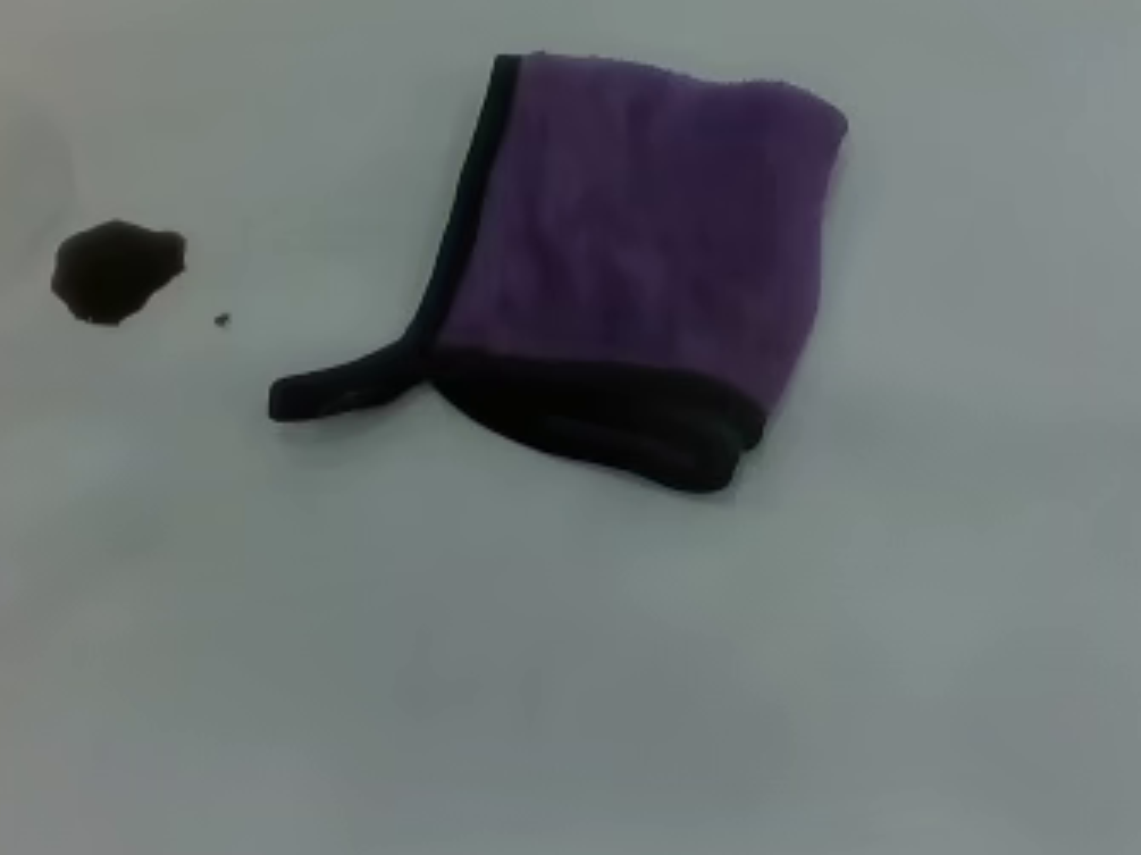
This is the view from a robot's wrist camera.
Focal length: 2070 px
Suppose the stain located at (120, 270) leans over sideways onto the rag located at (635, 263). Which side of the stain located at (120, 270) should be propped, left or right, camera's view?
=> right
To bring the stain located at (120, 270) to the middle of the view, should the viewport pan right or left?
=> left
